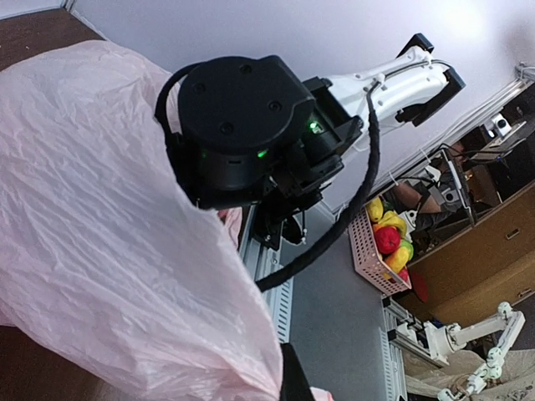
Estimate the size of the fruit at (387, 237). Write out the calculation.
Real size ≈ 7.0 cm
Edge pixels: (384, 227), (392, 252)
Size in the image = √((392 - 384)² + (252 - 227)²) = 26 px
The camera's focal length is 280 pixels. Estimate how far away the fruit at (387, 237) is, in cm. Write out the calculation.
Depth = focal length · real size / size in the image = 280 · 7.0 / 26 = 75.4 cm
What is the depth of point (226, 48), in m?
0.59
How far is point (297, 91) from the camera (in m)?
0.13
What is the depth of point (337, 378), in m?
0.45
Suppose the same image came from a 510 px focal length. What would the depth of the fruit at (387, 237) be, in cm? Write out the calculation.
Depth = focal length · real size / size in the image = 510 · 7.0 / 26 = 137.3 cm
